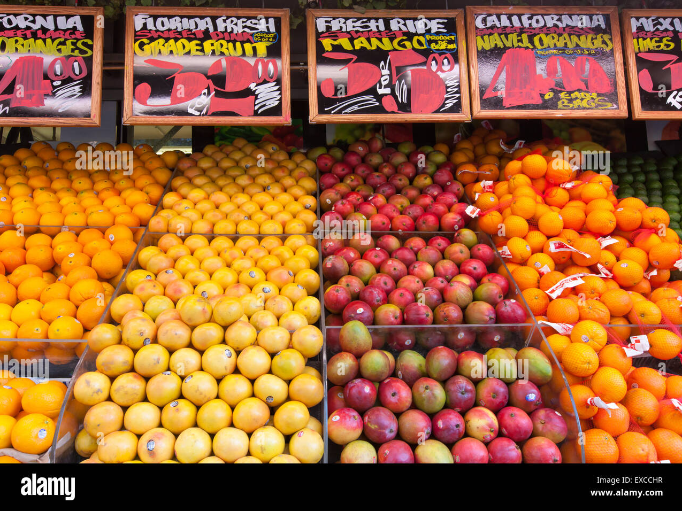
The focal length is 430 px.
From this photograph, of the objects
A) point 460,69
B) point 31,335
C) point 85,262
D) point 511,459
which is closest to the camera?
point 511,459

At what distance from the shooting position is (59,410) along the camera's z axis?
6.97 ft

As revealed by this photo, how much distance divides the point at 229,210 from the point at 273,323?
135 centimetres

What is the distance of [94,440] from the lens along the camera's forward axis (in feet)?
6.43

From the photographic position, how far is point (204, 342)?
2.19 m

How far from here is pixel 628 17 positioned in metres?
3.44

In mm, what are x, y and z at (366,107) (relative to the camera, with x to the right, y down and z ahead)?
(195, -1123, 3261)

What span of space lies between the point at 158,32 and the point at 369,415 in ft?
10.3

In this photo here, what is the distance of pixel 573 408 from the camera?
2.04 m

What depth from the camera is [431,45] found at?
338 cm

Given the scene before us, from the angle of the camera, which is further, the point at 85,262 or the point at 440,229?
the point at 440,229

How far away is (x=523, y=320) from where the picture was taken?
254 cm

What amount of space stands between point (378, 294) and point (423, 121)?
149 centimetres

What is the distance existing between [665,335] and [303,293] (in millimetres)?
2136

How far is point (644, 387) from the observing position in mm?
2342

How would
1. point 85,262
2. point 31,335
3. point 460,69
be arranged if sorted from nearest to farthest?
point 31,335 → point 85,262 → point 460,69

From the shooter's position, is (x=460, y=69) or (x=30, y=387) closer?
(x=30, y=387)

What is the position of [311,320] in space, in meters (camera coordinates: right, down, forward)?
(-0.17, 0.38, 2.50)

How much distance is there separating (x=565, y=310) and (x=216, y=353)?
2056mm

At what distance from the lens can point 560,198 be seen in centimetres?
339

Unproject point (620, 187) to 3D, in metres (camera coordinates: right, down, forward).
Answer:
(2.59, -0.63, 3.98)

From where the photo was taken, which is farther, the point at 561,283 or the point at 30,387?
the point at 561,283
